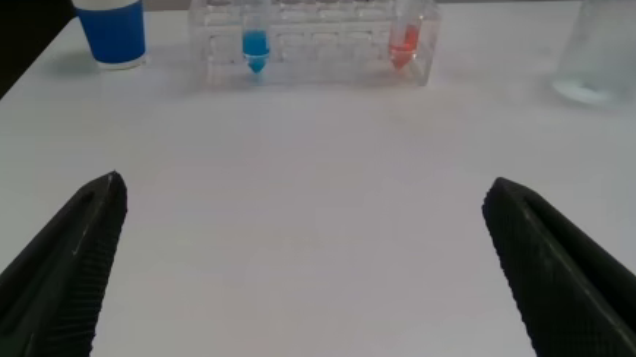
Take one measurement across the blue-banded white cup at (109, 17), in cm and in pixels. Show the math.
True span ~ 6.4 cm
Endpoints: (80, 19), (142, 16)
Span in the image = sqrt((142 - 80)**2 + (19 - 16)**2) = 62 px
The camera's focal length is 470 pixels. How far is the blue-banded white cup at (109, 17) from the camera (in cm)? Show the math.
Depth = focal length * true span / span in the image = 470 * 6.4 / 62 = 48.5 cm
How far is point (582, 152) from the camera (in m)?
0.386
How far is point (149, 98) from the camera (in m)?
0.473
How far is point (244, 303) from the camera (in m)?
0.279
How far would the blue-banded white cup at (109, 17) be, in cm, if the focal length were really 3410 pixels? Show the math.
Depth = focal length * true span / span in the image = 3410 * 6.4 / 62 = 352.0 cm
